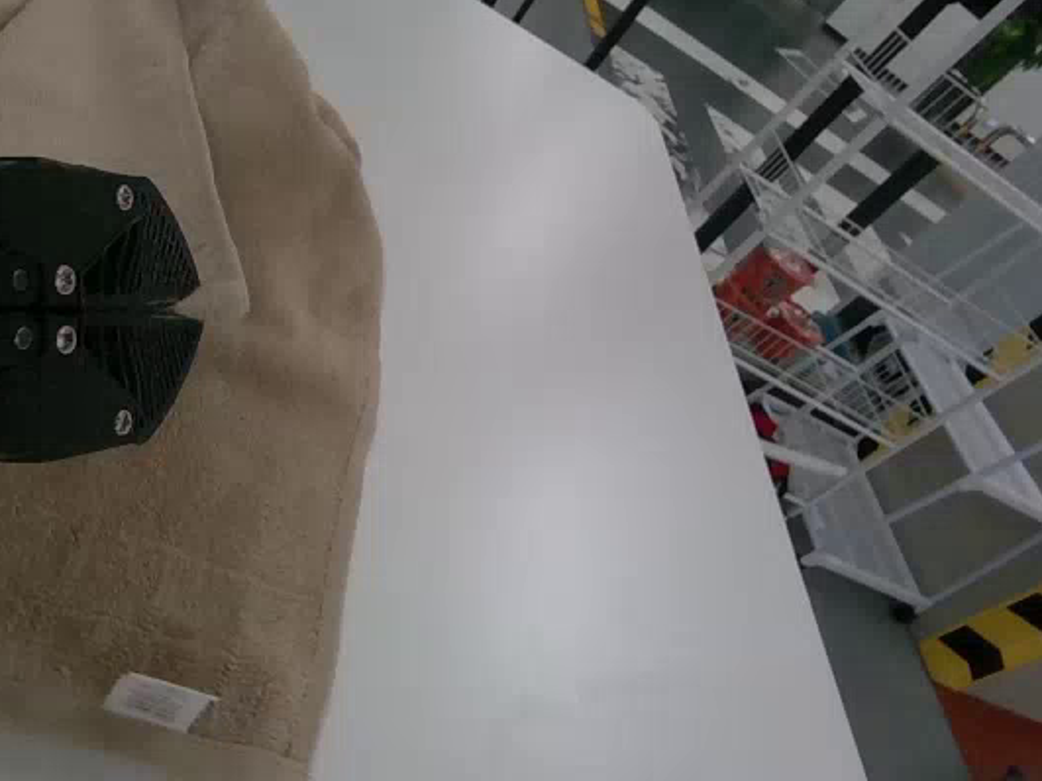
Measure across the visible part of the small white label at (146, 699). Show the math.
True size ≈ 2.7 cm
Opposite edges: (111, 690), (200, 714)
Apparent size = sqrt((200 - 111)^2 + (714 - 690)^2) = 92 px
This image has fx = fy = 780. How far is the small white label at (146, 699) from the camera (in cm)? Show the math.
Distance = focal length * true size / apparent size = 780 * 2.7 / 92 = 22.9 cm
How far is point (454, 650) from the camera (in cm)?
30.7
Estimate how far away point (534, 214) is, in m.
0.60
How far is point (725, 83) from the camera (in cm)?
525.7
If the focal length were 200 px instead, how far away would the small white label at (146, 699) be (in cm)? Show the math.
Distance = focal length * true size / apparent size = 200 * 2.7 / 92 = 5.9 cm
